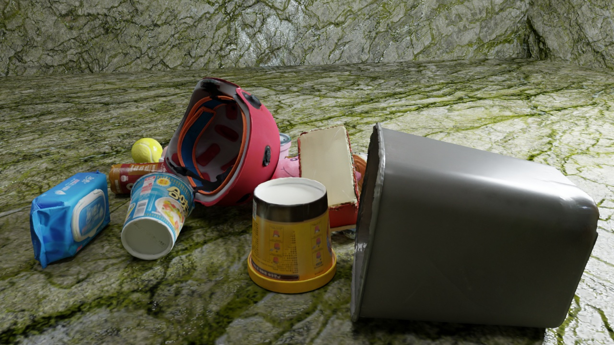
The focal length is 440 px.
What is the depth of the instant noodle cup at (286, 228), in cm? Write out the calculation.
Edges: (291, 177), (291, 293)
Actual span ~ 15.1 cm
Span in pixels = 293 - 177 = 116 px
Depth = focal length * actual span / span in pixels = 440 * 15.1 / 116 = 57.3 cm
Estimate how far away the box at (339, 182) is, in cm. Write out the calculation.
Edges: (321, 128), (338, 231)
Actual span ~ 16.1 cm
Span in pixels = sqrt((338 - 321)**2 + (231 - 128)**2) = 104 px
Depth = focal length * actual span / span in pixels = 440 * 16.1 / 104 = 68.1 cm
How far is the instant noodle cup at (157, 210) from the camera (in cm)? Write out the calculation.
Edges: (175, 175), (133, 256)
Actual span ~ 13.4 cm
Span in pixels = sqrt((175 - 133)**2 + (256 - 175)**2) = 91 px
Depth = focal length * actual span / span in pixels = 440 * 13.4 / 91 = 64.8 cm
